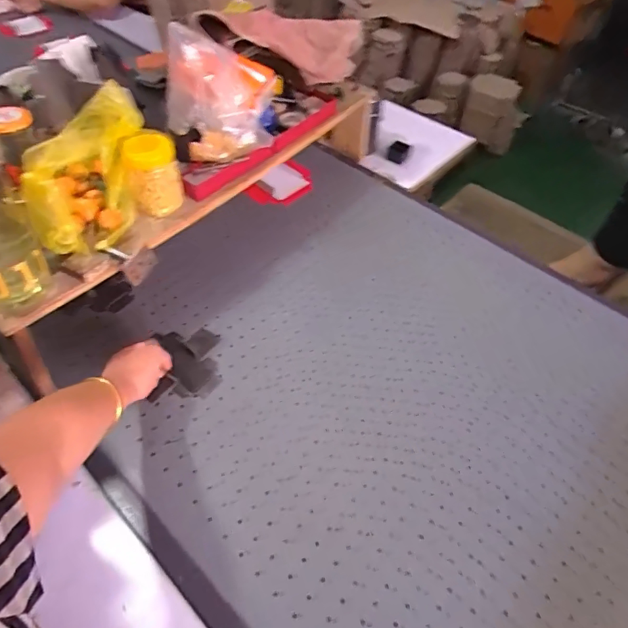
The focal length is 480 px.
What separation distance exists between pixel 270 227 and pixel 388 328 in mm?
344

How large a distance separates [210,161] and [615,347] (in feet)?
2.609

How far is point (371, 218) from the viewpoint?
104.9cm

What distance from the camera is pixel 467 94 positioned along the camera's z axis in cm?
259.0

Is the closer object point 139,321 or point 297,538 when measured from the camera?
point 297,538

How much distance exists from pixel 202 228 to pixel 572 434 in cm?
77.0

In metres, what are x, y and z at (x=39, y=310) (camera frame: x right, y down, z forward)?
(-0.372, -0.007, 0.643)

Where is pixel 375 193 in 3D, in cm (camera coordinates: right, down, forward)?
(14.8, -29.5, 113.6)

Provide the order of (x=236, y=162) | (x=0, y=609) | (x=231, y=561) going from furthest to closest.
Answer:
(x=236, y=162)
(x=231, y=561)
(x=0, y=609)

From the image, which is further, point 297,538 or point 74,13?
point 74,13

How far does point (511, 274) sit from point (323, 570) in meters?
0.626

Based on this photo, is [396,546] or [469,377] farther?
[469,377]

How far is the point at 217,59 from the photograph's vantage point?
83.1cm

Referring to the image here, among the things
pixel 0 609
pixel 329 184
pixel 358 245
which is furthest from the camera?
pixel 329 184

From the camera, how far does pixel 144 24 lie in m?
2.073

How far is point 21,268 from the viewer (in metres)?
0.602

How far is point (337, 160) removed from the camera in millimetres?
1182

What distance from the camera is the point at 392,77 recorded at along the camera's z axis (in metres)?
2.485

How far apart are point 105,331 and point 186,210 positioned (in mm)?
262

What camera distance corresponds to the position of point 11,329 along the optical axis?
0.621 m

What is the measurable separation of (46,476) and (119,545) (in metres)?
0.336

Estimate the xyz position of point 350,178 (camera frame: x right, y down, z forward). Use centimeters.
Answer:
(9.0, -34.1, 116.7)

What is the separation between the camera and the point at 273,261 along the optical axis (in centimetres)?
95.8
